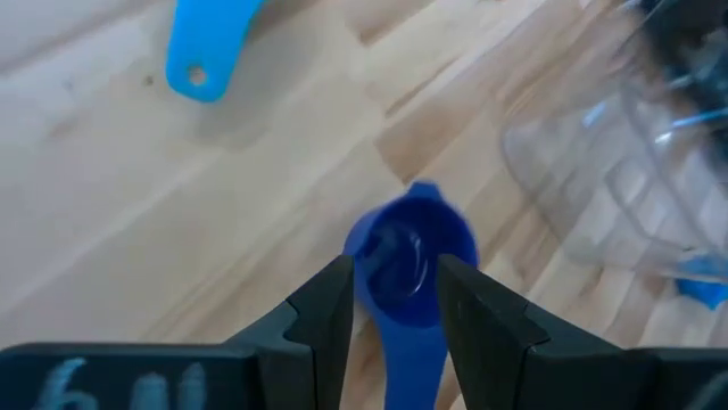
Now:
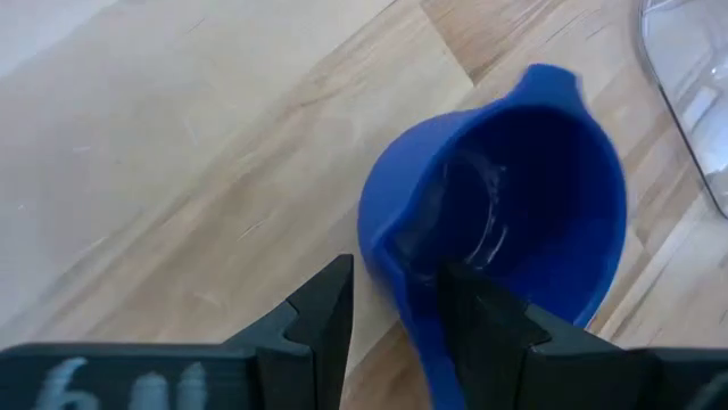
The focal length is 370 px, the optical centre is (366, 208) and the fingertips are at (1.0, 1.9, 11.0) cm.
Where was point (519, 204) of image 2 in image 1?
[431, 254]
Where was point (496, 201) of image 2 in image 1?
[419, 253]
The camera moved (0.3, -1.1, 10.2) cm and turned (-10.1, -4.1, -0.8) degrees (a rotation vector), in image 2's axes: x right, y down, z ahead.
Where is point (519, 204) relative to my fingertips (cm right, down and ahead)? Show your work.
In image 1: (431, 254)
Lens distortion: small
Without the rotation = (431, 254) rotated by (10.1, 4.1, 0.8) degrees = (458, 190)
Disparity in x = 458 - 519 = -61 px
Pixels from centre = 458 - 366 = 92 px
Depth = (focal length * move right - pixels from centre * move ahead) / disparity = (370 * 0.3 - 92 * 10.2) / (-61) = (111 - 938.4) / (-61) = -827.4 / (-61) = 13.6 cm
Right of the camera = (x - centre x) * depth / focal length = (519 - 366) * 13.6 / 370 = 5.6 cm
Down from the camera = (y - centre y) * depth / focal length = (204 - 208) * 13.6 / 370 = -0.1 cm
Offset = (right, down, depth) - fingertips = (5.6, -0.1, 13.6) - (1.0, 1.9, 11.0) = (4.6, -2.0, 2.6) cm
Is that point where the fingertips would close? no
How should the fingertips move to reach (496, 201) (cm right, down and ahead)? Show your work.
In image 1: (419, 253)
Lens distortion: small
Without the rotation = (419, 253) rotated by (10.1, 4.1, 0.8) degrees = (446, 189)
Disparity in x = 446 - 496 = -50 px
Pixels from centre = 446 - 366 = 80 px
Depth = (focal length * move right - pixels from centre * move ahead) / disparity = (370 * 0.3 - 80 * 10.2) / (-50) = (111 - 816) / (-50) = -705 / (-50) = 14.1 cm
Right of the camera = (x - centre x) * depth / focal length = (496 - 366) * 14.1 / 370 = 5.0 cm
Down from the camera = (y - centre y) * depth / focal length = (201 - 208) * 14.1 / 370 = -0.3 cm
Offset = (right, down, depth) - fingertips = (5.0, -0.3, 14.1) - (1.0, 1.9, 11.0) = (4.0, -2.2, 3.1) cm
Is that point where the fingertips would close? no
